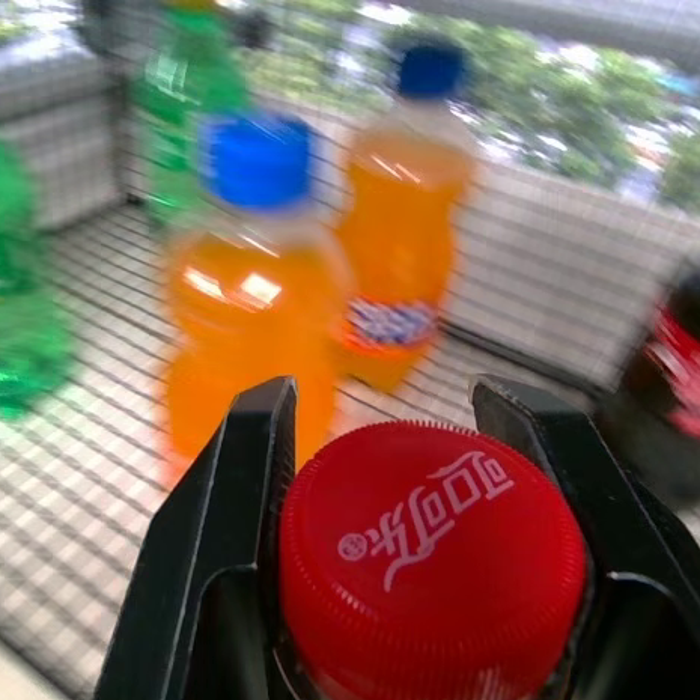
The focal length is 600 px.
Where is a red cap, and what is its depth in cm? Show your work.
Position in the image: (432, 550)
Opposite edges: (280, 572), (584, 572)
Size in the image = 584 − 280 = 304 px
Physical size ≈ 3.1 cm
Depth = focal length × physical size / size in the image = 600 × 3.1 / 304 = 6.1 cm
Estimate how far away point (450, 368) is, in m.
0.356
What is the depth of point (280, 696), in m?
0.066
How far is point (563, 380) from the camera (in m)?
0.358
